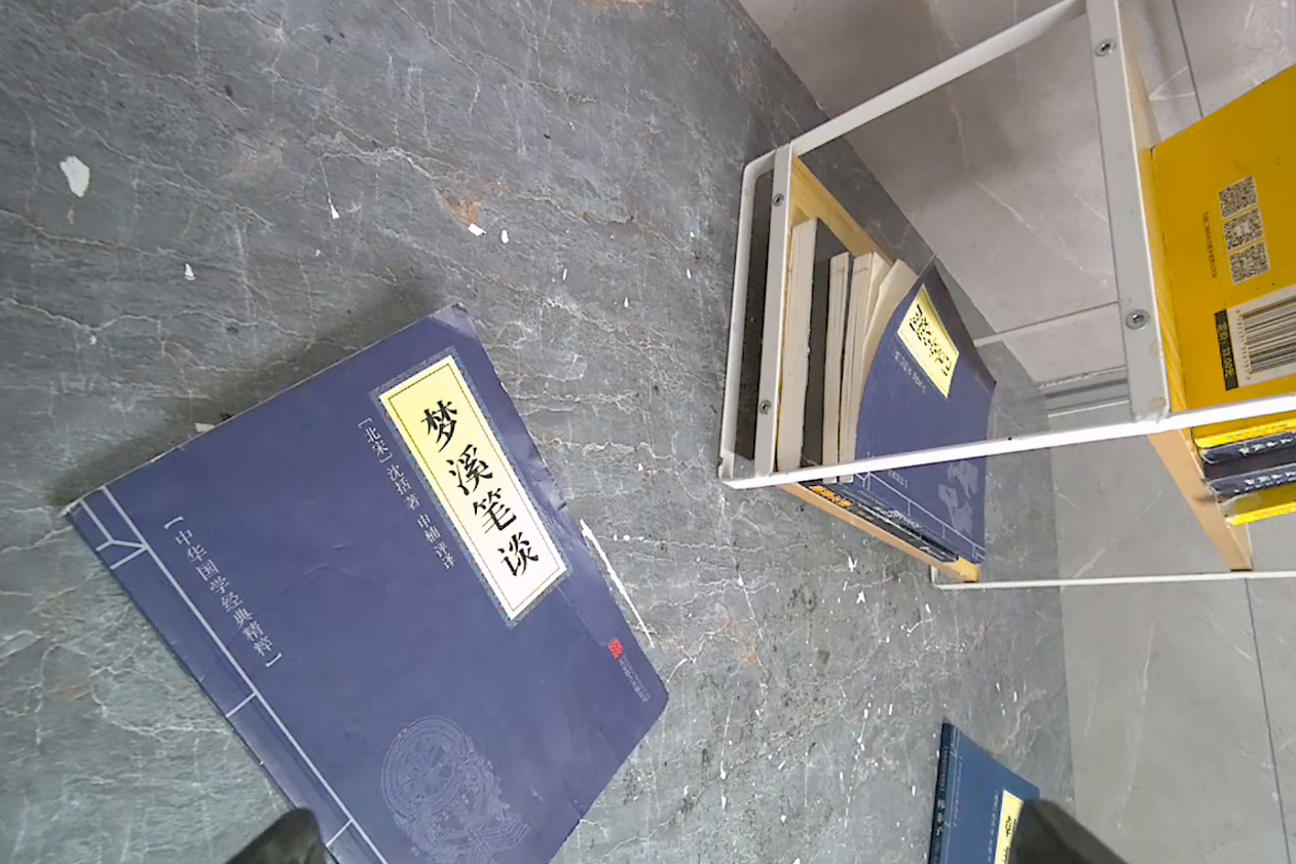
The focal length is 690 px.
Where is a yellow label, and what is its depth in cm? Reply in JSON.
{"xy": [436, 410], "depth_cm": 25.4}
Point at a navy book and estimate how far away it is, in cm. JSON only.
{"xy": [346, 552], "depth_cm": 22.9}
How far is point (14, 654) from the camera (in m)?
0.173
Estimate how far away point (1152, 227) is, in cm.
28.6
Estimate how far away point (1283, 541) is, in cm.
78.0
